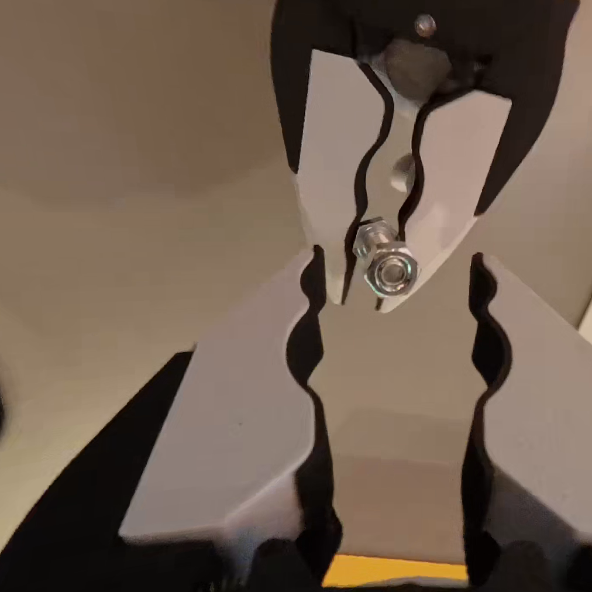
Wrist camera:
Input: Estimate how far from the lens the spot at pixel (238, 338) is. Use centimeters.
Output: 10.1 cm.
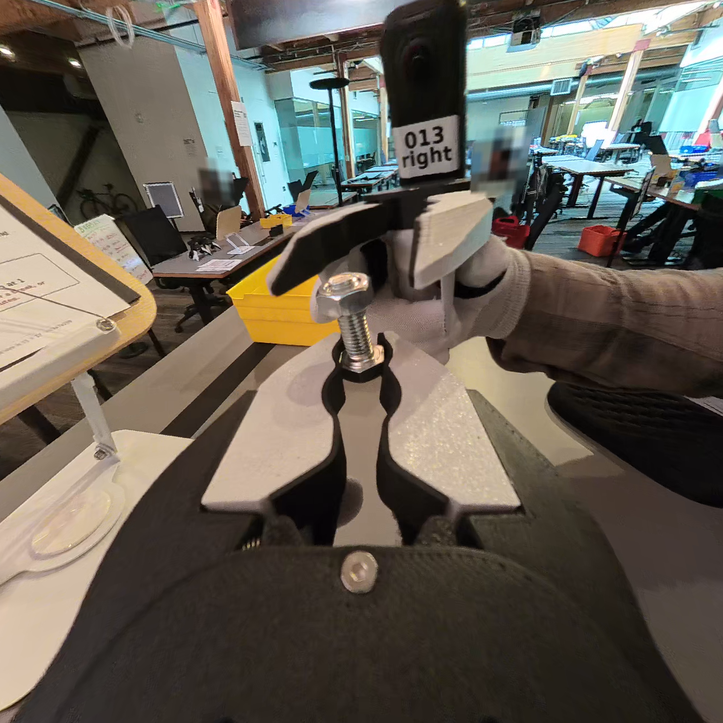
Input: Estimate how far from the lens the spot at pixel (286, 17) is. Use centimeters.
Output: 319.5 cm.
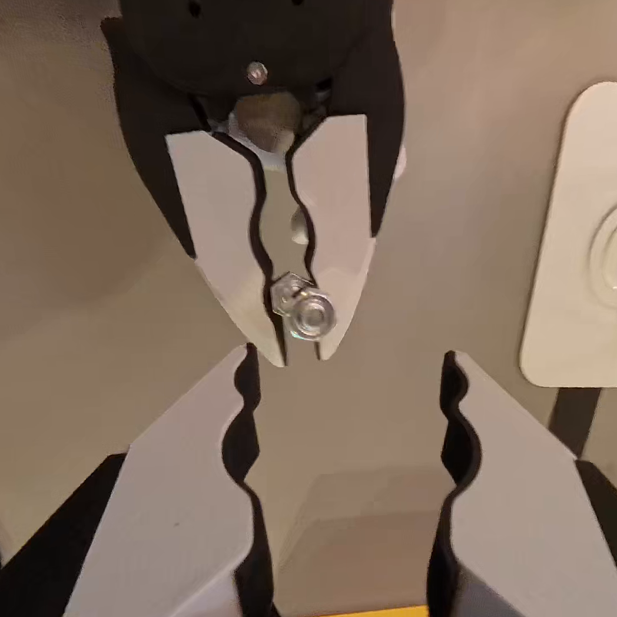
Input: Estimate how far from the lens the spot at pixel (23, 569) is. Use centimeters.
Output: 6.8 cm.
